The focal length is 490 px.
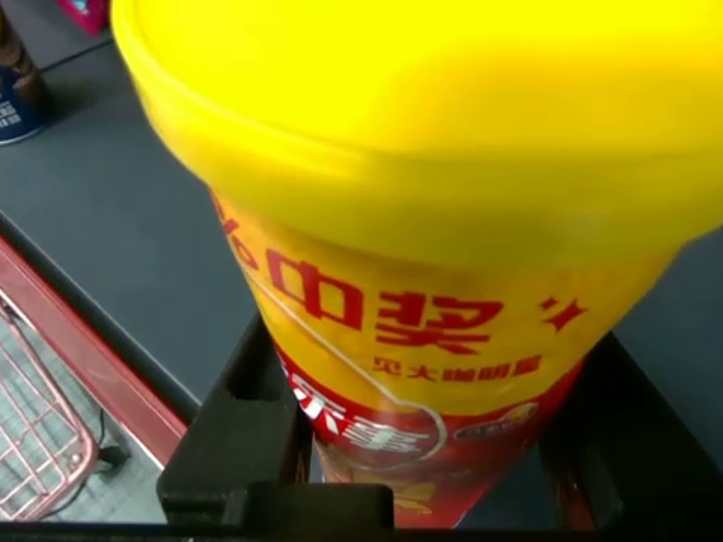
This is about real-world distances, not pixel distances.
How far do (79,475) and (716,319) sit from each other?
112.0 centimetres

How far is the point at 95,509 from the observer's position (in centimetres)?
101.0

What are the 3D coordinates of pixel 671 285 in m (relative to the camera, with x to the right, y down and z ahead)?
(0.179, 0.008, 0.280)

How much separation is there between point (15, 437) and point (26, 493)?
0.13 meters

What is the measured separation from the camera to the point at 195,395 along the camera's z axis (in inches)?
9.38

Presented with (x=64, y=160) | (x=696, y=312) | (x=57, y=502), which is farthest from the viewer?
(x=57, y=502)

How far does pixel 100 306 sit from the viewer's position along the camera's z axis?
0.27 metres

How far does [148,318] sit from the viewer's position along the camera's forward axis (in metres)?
0.26

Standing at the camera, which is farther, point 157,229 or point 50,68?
point 50,68

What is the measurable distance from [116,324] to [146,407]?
1.90 inches

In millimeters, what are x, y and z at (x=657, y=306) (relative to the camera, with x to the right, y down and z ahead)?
(166, 20, 272)

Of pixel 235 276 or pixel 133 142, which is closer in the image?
pixel 235 276

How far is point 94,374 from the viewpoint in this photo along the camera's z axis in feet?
0.87

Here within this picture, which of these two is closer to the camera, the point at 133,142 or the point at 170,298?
the point at 170,298

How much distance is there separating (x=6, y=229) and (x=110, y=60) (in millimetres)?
170

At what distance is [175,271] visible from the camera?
28.2 cm

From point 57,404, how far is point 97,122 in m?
1.00

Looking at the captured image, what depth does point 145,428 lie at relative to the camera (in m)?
0.25

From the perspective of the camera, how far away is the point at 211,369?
246 millimetres

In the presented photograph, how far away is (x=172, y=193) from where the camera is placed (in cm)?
31.8

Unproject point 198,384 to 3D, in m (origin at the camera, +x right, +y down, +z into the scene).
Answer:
(-0.078, 0.055, 0.241)

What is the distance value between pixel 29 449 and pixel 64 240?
1.04 meters

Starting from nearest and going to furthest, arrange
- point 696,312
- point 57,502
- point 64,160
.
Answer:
point 696,312, point 64,160, point 57,502
